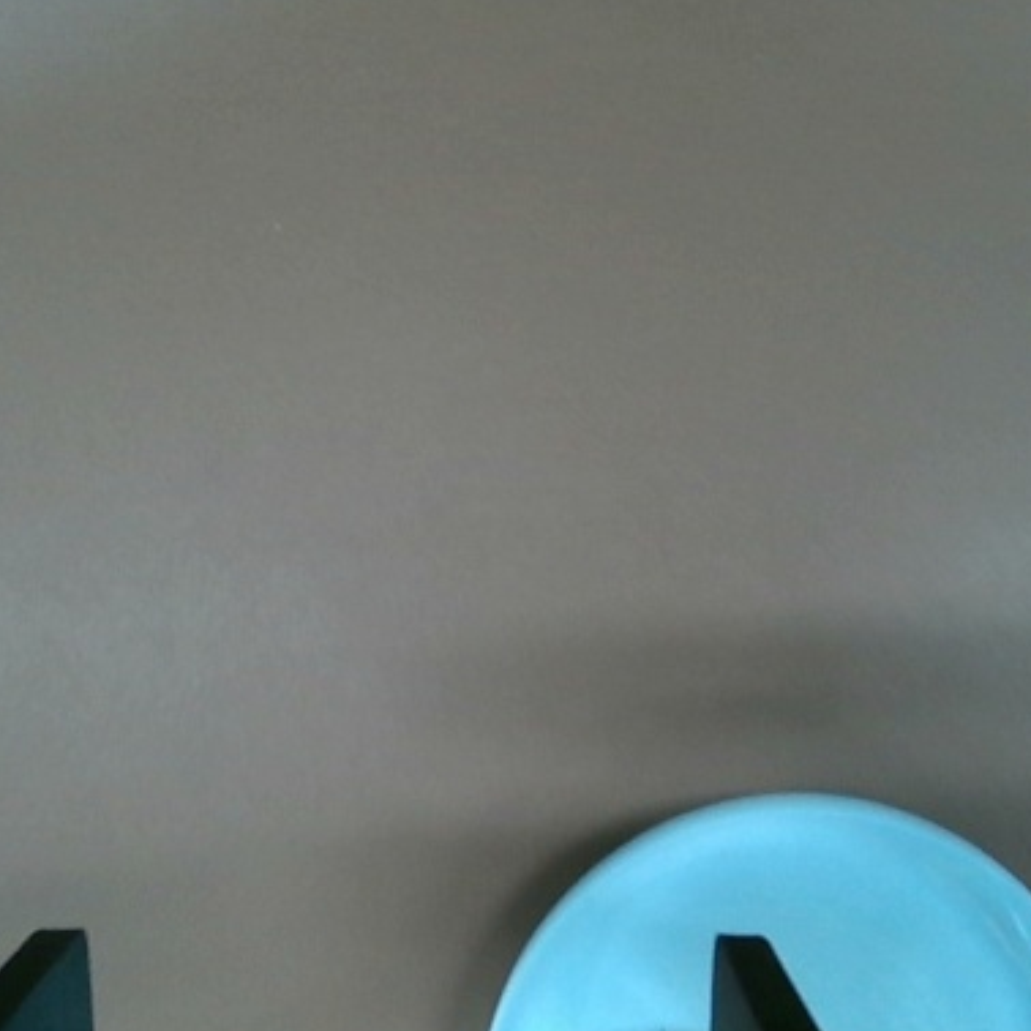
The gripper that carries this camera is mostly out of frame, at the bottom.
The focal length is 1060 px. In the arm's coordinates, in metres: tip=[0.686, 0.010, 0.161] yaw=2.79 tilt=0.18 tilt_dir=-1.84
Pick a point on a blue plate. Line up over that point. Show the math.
Blue plate: pixel (928, 964)
Where the gripper would land: (443, 843)
Error right in the picture: about 0.144 m
Error up in the picture: about -0.037 m
Picture right, in the arm's axes = (cos(yaw), sin(yaw)) = (cos(2.79), sin(2.79)) = (-0.939, 0.344)
Picture up, in the arm's axes = (-sin(yaw), cos(yaw)) = (-0.344, -0.939)
Move = error right * picture right + error up * picture up = 0.144 * (-0.939, 0.344) + (-0.037) * (-0.344, -0.939) = (-0.122, 0.084) m
Target = tip + move = (0.686, 0.010) + (-0.122, 0.084) = (0.564, 0.094) m
Distance to move = sqrt((-0.122)^2 + 0.084^2) = 0.148 m
Already lined up (within 0.02 m)? 0.148 >= 0.02, so no
